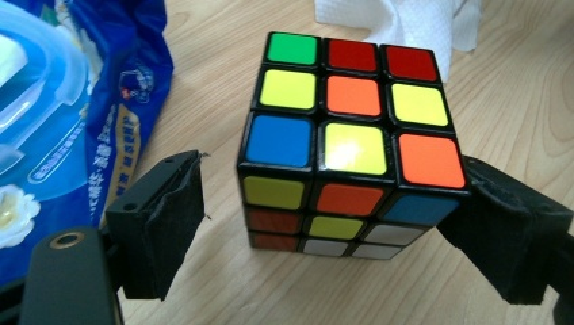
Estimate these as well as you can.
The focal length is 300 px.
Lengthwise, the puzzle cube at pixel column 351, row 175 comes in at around 7 centimetres.
